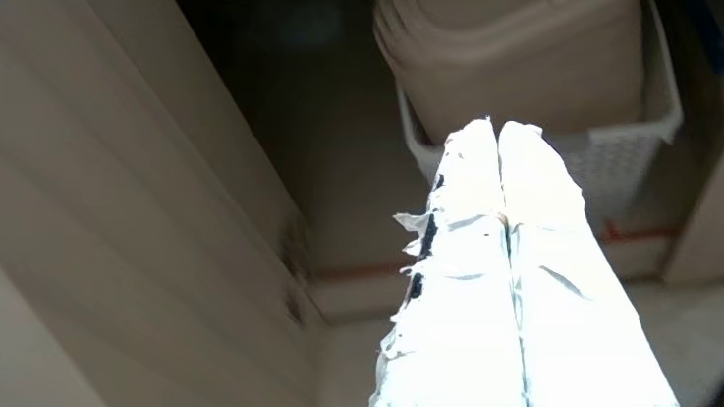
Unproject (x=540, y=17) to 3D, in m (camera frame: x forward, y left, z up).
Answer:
(0.484, -0.141, 0.147)

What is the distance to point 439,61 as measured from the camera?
1.648ft

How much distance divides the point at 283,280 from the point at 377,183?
0.223 m

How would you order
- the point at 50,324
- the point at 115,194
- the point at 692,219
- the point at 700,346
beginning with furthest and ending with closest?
the point at 700,346 > the point at 692,219 > the point at 115,194 > the point at 50,324

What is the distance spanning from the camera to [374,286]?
720 millimetres

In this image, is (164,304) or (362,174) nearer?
(164,304)

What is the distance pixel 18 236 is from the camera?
0.998 feet

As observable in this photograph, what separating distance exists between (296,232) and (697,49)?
46.3cm

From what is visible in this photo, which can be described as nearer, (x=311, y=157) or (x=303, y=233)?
(x=303, y=233)

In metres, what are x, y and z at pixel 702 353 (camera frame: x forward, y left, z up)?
(0.699, -0.396, -0.176)

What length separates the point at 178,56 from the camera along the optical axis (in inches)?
18.54

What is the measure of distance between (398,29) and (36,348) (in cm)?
34.8

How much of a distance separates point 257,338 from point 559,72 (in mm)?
350

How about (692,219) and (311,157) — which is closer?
(692,219)

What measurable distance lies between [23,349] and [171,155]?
0.172 meters

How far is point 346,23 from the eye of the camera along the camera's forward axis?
38.18 inches

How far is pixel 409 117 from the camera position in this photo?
2.012 feet

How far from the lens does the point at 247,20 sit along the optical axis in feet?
3.277

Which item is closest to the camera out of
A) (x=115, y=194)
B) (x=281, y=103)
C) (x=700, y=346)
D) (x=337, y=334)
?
(x=115, y=194)

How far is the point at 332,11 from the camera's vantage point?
0.982 m

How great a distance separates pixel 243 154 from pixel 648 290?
513 millimetres

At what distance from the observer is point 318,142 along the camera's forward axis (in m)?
0.864

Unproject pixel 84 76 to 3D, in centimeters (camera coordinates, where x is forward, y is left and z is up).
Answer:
(35.9, 14.8, 6.9)
